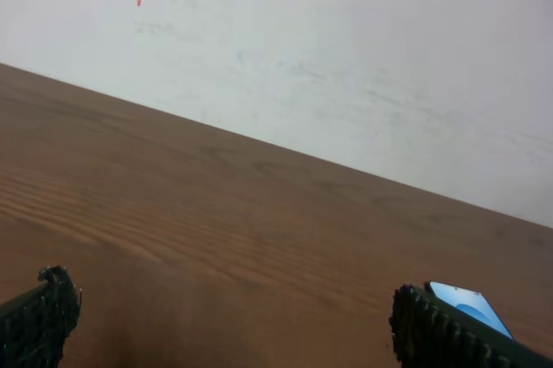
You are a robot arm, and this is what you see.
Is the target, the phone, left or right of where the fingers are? right
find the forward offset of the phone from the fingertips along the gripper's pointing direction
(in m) about 0.213 m
